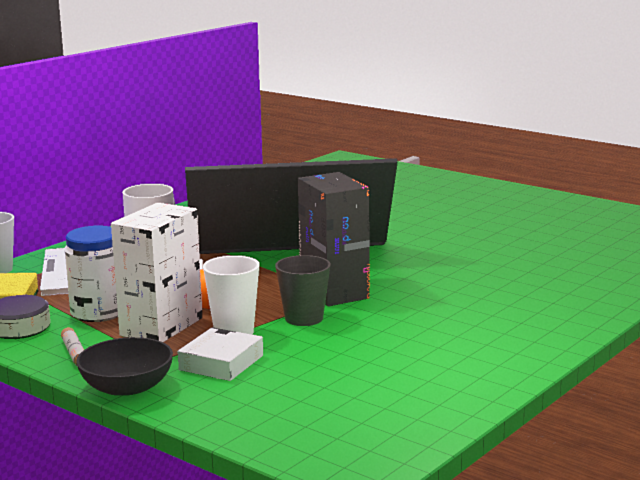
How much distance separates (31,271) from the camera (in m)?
1.833

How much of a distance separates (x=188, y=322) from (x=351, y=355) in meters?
0.245

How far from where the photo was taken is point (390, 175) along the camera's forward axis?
5.857 feet

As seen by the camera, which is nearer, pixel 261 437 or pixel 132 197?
pixel 261 437

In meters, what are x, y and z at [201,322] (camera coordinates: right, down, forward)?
(-0.166, 0.116, 1.622)

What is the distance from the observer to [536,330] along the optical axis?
1580 millimetres

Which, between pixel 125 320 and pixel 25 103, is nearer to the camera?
pixel 125 320

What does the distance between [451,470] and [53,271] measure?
2.628 ft

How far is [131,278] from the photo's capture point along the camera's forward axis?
1.541 m

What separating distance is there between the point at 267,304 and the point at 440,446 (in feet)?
1.551

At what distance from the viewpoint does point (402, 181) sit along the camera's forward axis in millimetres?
2288

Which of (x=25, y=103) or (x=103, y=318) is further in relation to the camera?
(x=25, y=103)

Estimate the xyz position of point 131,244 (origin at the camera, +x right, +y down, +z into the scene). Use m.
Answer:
(-0.248, 0.006, 1.523)

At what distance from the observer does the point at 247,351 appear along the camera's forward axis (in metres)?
1.475

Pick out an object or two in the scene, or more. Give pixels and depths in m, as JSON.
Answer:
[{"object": "can", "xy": [23, 316], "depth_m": 1.571}, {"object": "bowl", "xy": [124, 364], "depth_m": 1.471}]

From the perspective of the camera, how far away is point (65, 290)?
1734 millimetres

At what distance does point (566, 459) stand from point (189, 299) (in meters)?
1.680

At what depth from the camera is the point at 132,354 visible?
1476 mm
